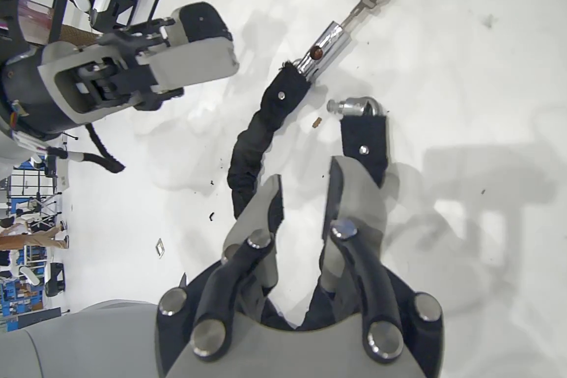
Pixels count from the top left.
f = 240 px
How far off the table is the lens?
The camera is at 177 mm.
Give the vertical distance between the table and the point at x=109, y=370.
It's 80 mm up.
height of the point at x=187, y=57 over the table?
Its height is 103 mm.
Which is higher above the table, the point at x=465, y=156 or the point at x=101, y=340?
The point at x=101, y=340 is higher.
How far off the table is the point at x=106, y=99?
It's 134 mm up.
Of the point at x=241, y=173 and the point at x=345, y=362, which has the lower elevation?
The point at x=241, y=173 is lower.
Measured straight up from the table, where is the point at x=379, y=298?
Its height is 110 mm.
